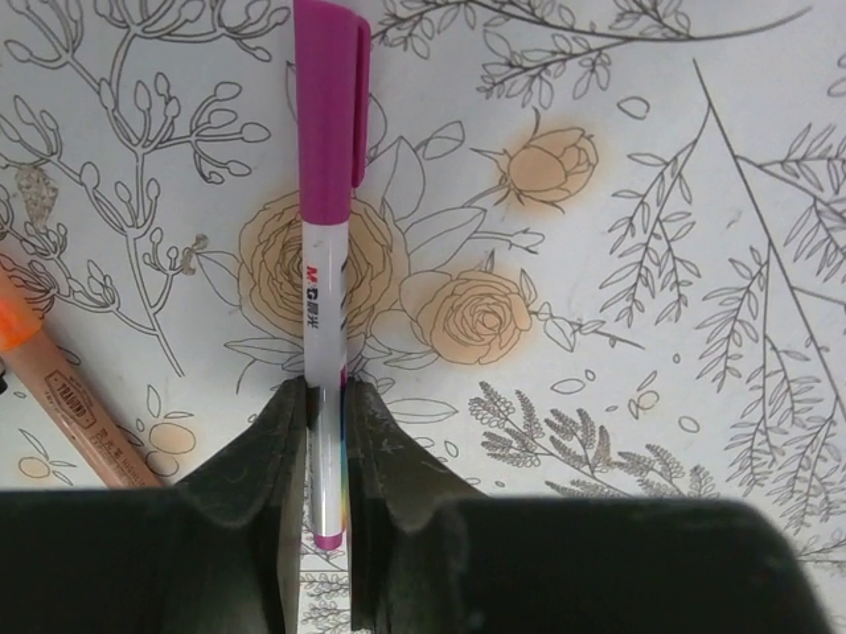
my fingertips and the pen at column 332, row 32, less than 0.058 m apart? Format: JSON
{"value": false}
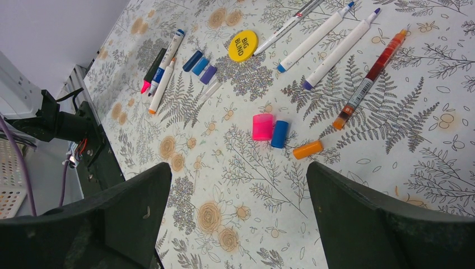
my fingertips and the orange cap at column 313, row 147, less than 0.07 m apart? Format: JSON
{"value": false}
